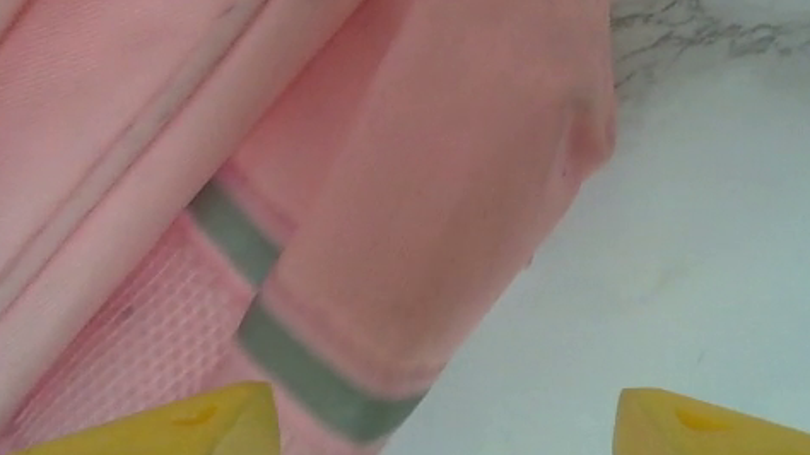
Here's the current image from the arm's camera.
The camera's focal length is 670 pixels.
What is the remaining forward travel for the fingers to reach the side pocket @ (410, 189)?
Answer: 0.032 metres.
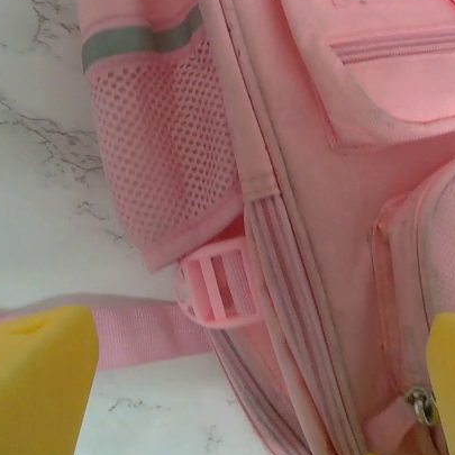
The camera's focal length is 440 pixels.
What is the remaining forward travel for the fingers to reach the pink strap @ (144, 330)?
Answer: 0.085 metres.
